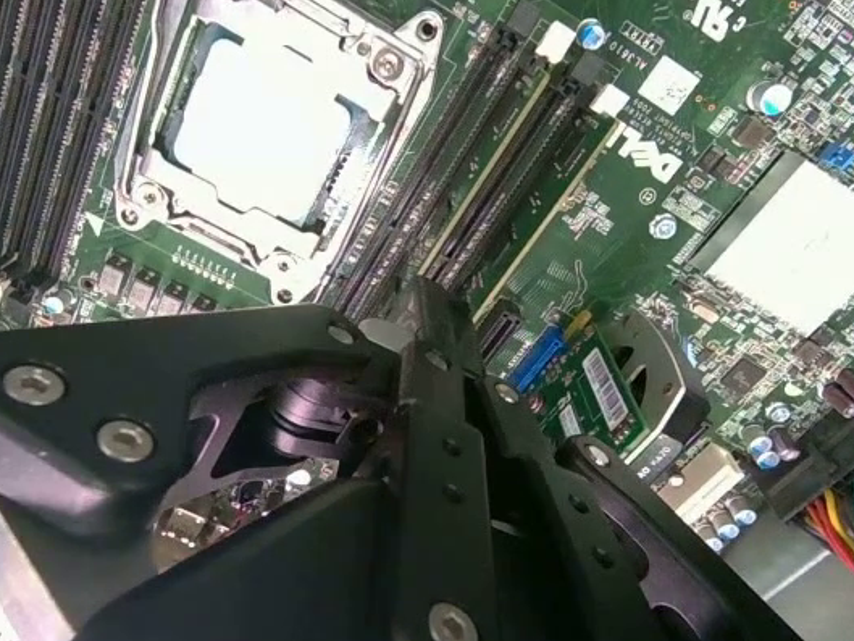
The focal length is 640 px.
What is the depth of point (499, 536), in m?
0.095
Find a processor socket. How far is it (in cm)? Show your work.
Pixel: (278, 108)
Endpoints: (136, 96), (389, 167)
Size in the image = sqrt((389 - 136)^2 + (167 - 96)^2) = 263 px
Physical size: about 7.7 cm
Depth = focal length * physical size / size in the image = 640 * 7.7 / 263 = 18.7 cm
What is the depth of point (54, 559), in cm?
6.6
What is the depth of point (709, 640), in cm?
9.8
